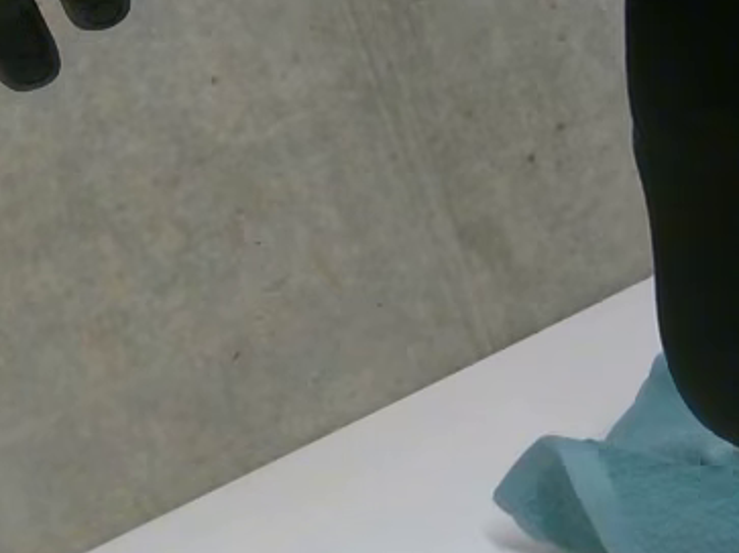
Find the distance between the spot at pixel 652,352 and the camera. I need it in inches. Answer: It's about 25.6 inches away.
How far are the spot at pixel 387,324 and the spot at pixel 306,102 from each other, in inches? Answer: ~8.1 inches
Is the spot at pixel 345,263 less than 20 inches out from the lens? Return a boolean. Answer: false
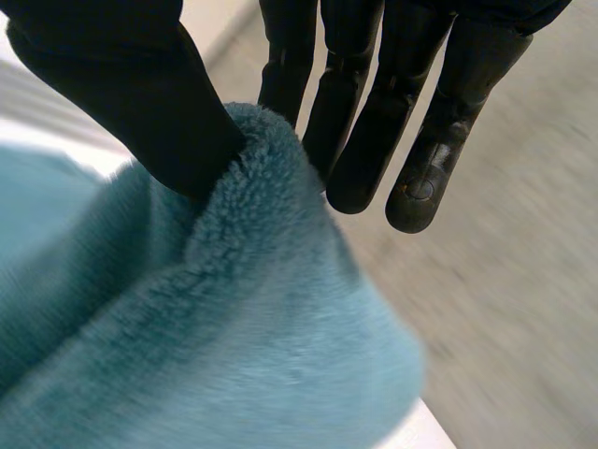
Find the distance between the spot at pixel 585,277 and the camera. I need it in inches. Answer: It's about 19.7 inches away.
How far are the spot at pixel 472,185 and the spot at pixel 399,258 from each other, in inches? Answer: ~6.4 inches
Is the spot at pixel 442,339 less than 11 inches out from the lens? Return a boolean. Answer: false
